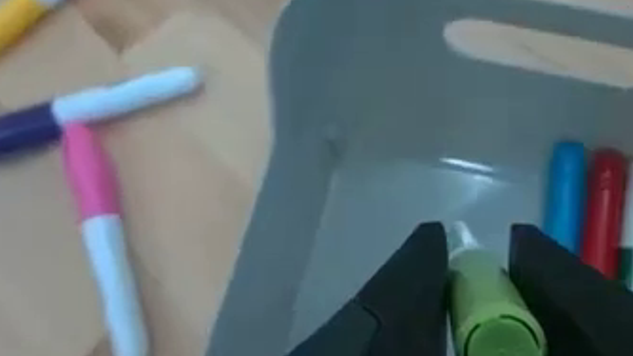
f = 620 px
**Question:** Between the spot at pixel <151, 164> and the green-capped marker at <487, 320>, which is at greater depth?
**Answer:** The spot at pixel <151, 164> is farther.

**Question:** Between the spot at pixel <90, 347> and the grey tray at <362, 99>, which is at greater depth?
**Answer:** The spot at pixel <90, 347> is farther.

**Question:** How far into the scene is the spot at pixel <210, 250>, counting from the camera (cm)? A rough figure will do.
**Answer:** 22 cm, roughly.

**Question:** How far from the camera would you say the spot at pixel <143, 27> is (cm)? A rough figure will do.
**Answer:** I'd say 26 cm.

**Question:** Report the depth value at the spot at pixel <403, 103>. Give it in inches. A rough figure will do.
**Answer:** It's 8 in away.

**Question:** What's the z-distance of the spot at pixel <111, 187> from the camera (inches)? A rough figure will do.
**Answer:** I'd say 9 in.

